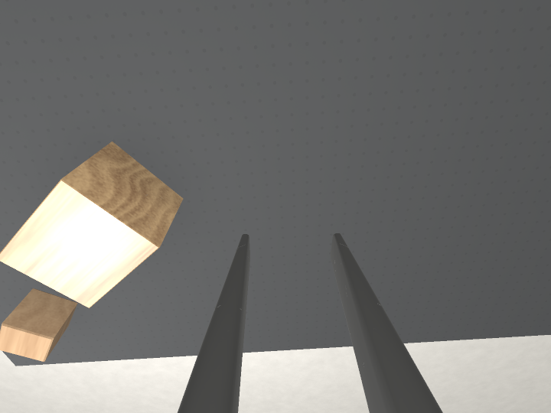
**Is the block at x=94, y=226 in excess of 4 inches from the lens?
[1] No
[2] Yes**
2

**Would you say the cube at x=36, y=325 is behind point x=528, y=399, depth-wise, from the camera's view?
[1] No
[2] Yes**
1

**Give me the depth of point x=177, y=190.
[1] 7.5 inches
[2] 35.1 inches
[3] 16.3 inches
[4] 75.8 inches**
1

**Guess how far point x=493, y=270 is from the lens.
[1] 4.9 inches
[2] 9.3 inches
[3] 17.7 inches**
2

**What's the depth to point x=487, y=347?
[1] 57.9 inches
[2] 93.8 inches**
1

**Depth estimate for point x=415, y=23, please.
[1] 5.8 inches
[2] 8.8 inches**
1

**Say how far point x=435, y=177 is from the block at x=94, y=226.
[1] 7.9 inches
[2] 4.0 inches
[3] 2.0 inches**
1

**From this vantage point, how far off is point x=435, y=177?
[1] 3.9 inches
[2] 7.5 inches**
2

